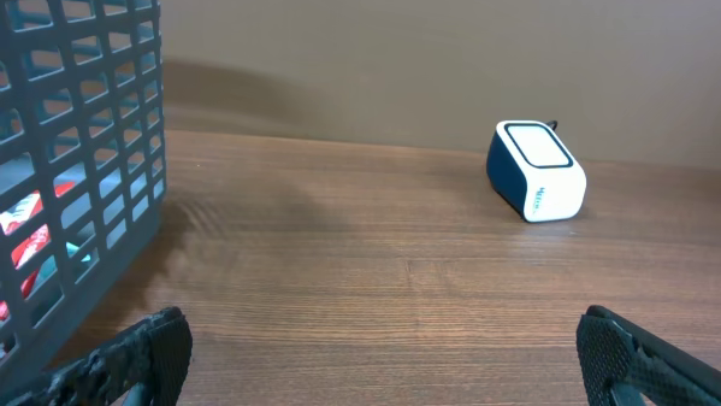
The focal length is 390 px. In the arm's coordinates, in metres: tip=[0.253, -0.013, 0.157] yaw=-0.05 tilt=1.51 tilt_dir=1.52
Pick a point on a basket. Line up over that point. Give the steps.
Basket: pixel (63, 127)
Spot straight below the gripper: below the image
Error right in the image ≈ -0.171 m
Error up in the image ≈ 0.128 m
Image right, in the arm's axes = (cos(yaw), sin(yaw)) = (cos(-0.05), sin(-0.05)) = (0.999, -0.050)
Image up, in the arm's axes = (-sin(yaw), cos(yaw)) = (0.050, 0.999)
Move = error right × image right + error up × image up = -0.171 × (0.999, -0.050) + 0.128 × (0.050, 0.999) = (-0.164, 0.136) m
Goal = tip + move = (0.253, -0.013) + (-0.164, 0.136) = (0.089, 0.123) m
Length of the move = √((-0.164)² + 0.136²) = 0.213 m
Already lined up (within 0.02 m)? 0.213 ≥ 0.02, so no
